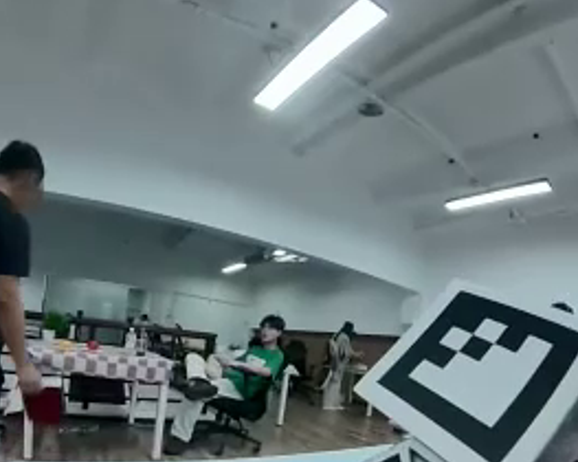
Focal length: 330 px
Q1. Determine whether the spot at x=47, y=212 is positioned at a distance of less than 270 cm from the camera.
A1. No.

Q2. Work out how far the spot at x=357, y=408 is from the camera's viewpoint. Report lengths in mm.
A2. 4913 mm.

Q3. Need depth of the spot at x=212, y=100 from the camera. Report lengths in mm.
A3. 3604 mm.

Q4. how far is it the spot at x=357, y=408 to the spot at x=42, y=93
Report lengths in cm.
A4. 584.4 cm.

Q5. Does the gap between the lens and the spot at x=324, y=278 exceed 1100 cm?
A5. No.

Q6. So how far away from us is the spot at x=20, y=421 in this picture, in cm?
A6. 172.7 cm.

